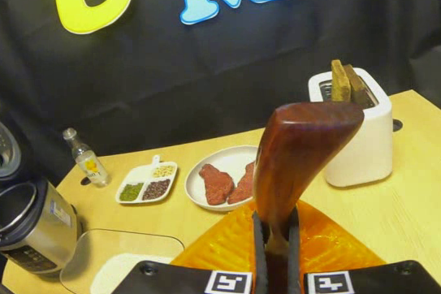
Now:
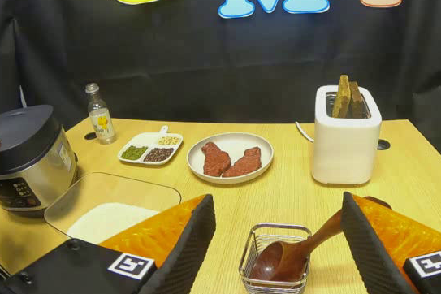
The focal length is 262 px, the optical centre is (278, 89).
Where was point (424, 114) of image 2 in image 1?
[426, 79]
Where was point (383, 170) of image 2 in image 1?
[404, 156]
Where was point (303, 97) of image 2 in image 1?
[296, 90]
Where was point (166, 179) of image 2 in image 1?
[169, 218]
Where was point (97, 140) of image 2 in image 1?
[92, 185]
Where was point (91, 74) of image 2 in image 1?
[67, 117]
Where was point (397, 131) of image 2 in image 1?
[405, 106]
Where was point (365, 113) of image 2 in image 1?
[369, 100]
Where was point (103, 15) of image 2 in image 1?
[62, 51]
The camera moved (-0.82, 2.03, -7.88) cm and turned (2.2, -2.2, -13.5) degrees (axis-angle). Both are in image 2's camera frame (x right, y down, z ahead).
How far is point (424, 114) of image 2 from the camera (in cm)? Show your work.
Match in image 1: (426, 79)
Lens distortion: too large to triangulate
Depth ≈ 82.6 cm
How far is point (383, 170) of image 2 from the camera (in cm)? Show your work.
Match in image 1: (404, 156)
Lens distortion: too large to triangulate
Depth ≈ 50.0 cm
